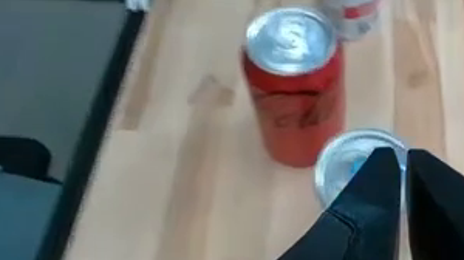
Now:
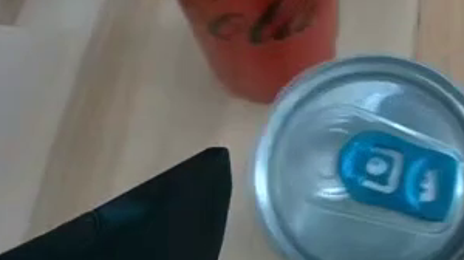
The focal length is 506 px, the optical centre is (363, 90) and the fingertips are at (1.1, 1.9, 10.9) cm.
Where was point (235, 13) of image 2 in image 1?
[291, 113]
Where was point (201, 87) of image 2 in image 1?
[259, 161]
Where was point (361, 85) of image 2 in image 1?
[364, 142]
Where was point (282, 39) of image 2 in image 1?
[315, 125]
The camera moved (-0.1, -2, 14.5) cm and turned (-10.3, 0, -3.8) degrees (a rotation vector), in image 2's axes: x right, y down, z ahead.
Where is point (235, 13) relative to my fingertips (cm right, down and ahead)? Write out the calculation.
Same point in image 1: (291, 113)
Lens distortion: small
Corrected for the turn = (291, 113) rotated by (10.3, 0, 3.8) degrees = (292, 17)
Shift in x = 292 − 235 = 57 px
Pixels from centre = 292 − 363 = -71 px
Depth = (focal length × move right − pixels from centre × move ahead) ÷ shift = (506 × (-0.1) − (-71) × 14.5) ÷ 57 = (-50.6 − (-1029.5)) ÷ 57 = 978.9 ÷ 57 = 17.2 cm
Right of the camera = (x − centre x) × depth ÷ focal length = (235 − 363) × 17.2 ÷ 506 = -4.4 cm
Down from the camera = (y − centre y) × depth ÷ focal length = (13 − 90) × 17.2 ÷ 506 = -2.6 cm
Offset = (right, down, depth) − fingertips = (-4.4, -2.6, 17.2) − (1.1, 1.9, 10.9) = (-5.5, -4.5, 6.3) cm
Between the fingers? no
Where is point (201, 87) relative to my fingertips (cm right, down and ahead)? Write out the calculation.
Same point in image 1: (259, 161)
Lens distortion: small
Corrected for the turn = (259, 161) rotated by (10.3, 0, 3.8) degrees = (258, 63)
Shift in x = 258 − 201 = 57 px
Pixels from centre = 258 − 363 = -105 px
Depth = (focal length × move right − pixels from centre × move ahead) ÷ shift = (506 × (-0.1) − (-105) × 14.5) ÷ 57 = (-50.6 − (-1522.5)) ÷ 57 = 1471.9 ÷ 57 = 25.8 cm
Right of the camera = (x − centre x) × depth ÷ focal length = (201 − 363) × 25.8 ÷ 506 = -8.3 cm
Down from the camera = (y − centre y) × depth ÷ focal length = (87 − 90) × 25.8 ÷ 506 = -0.2 cm
Offset = (right, down, depth) − fingertips = (-8.3, -0.2, 25.8) − (1.1, 1.9, 10.9) = (-9.4, -2.1, 14.9) cm
Between the fingers? no
